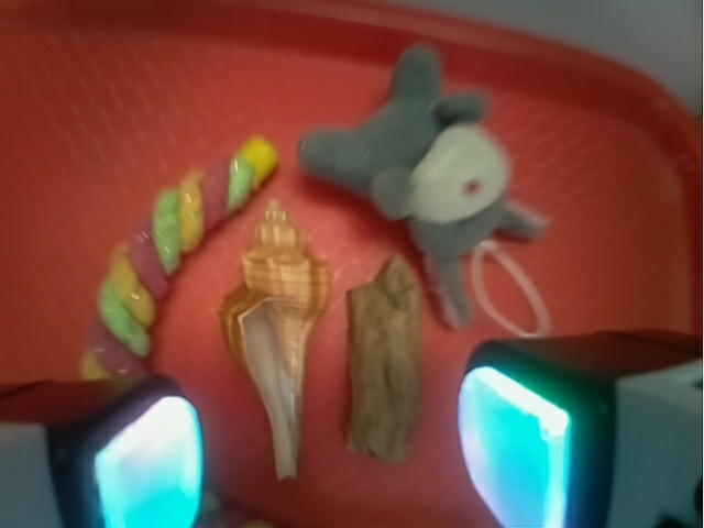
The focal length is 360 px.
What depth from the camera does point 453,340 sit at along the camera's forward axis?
128 mm

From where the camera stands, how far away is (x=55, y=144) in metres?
0.127

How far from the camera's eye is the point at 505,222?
5.04 inches

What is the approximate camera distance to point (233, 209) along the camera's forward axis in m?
0.122

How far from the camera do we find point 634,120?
150 mm

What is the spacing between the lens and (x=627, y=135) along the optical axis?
0.151m

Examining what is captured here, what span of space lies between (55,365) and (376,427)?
0.108 m

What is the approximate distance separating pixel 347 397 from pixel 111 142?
0.125 metres

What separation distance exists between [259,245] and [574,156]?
0.444 ft

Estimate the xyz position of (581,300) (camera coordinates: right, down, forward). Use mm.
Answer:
(96, 12, 136)

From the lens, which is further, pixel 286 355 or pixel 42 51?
pixel 42 51

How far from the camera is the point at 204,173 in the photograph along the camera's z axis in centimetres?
11.9

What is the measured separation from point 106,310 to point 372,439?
89mm

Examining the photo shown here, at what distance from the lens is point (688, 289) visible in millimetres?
142

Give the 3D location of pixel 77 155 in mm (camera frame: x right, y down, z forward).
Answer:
(-94, -42, 127)

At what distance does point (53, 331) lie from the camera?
11.7 cm

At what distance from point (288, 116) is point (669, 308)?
6.90 inches

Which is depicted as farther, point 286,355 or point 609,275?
point 609,275

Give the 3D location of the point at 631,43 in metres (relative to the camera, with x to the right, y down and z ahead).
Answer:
(0.124, -0.094, 0.133)

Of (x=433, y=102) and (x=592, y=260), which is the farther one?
(x=592, y=260)

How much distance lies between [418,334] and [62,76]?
0.165 m
